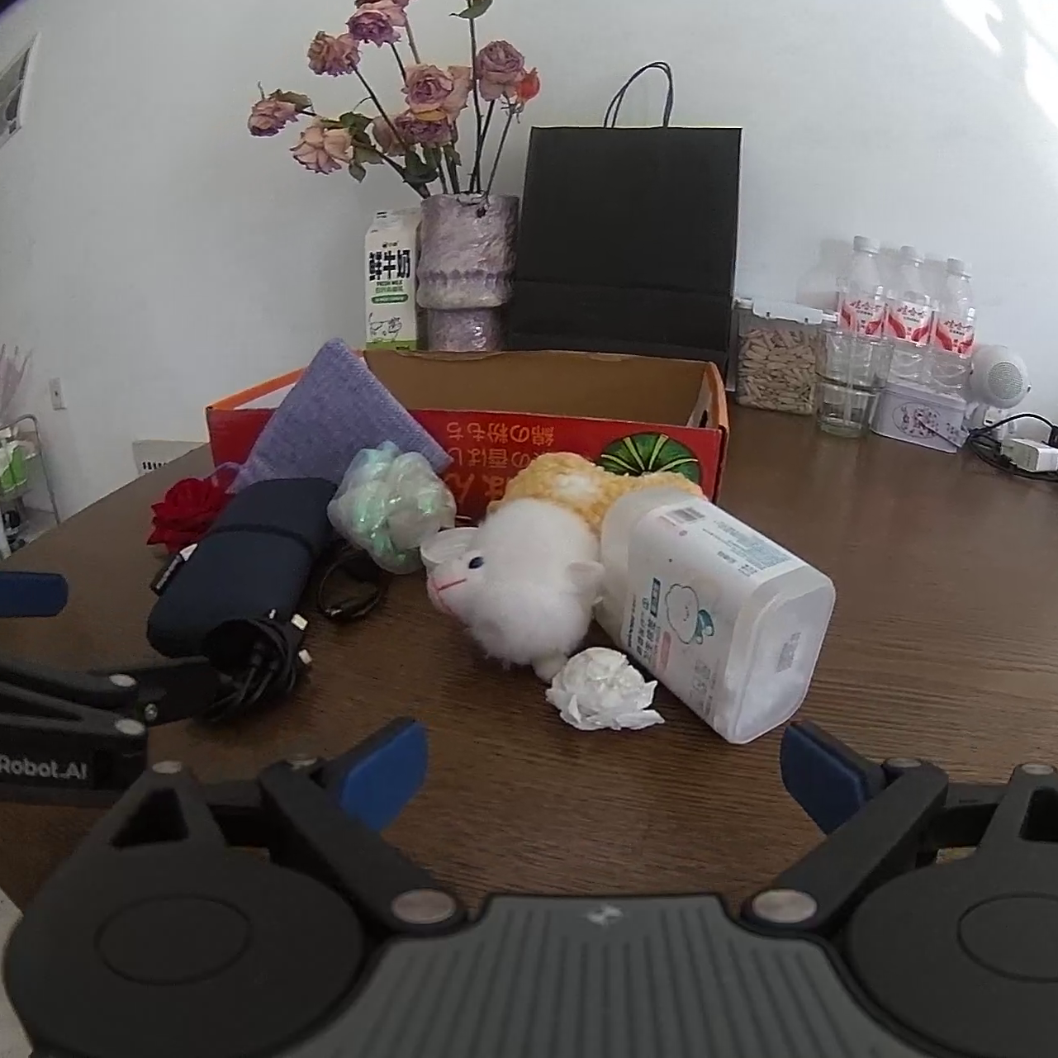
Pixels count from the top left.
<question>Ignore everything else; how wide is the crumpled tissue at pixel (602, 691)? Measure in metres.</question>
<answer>0.038 m</answer>
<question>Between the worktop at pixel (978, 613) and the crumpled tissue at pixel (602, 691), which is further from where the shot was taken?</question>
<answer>the worktop</answer>
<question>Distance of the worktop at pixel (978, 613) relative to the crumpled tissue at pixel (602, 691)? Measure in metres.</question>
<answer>0.230 m</answer>
